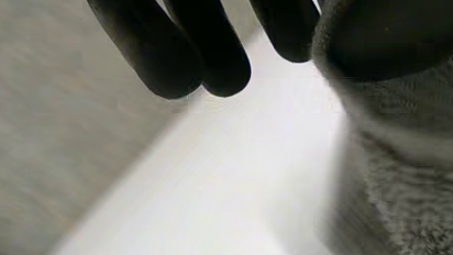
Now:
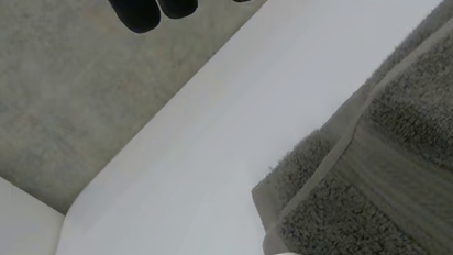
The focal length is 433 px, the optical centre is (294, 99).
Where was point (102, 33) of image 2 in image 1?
[75, 92]
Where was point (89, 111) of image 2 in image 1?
[62, 170]
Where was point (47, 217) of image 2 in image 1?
out of view
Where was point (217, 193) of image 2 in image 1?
out of view
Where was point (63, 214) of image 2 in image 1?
out of view
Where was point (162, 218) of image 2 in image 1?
out of view
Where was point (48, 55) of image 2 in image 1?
[20, 116]
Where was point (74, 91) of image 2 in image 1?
[46, 151]
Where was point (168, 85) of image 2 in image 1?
[143, 141]
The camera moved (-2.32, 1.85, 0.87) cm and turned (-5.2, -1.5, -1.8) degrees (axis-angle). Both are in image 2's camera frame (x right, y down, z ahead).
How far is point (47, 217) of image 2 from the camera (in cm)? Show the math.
Match in image 1: out of view, so can't triangulate
Depth: about 61.1 cm
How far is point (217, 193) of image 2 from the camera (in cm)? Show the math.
Match in image 1: out of view, so can't triangulate
Depth: about 35.7 cm
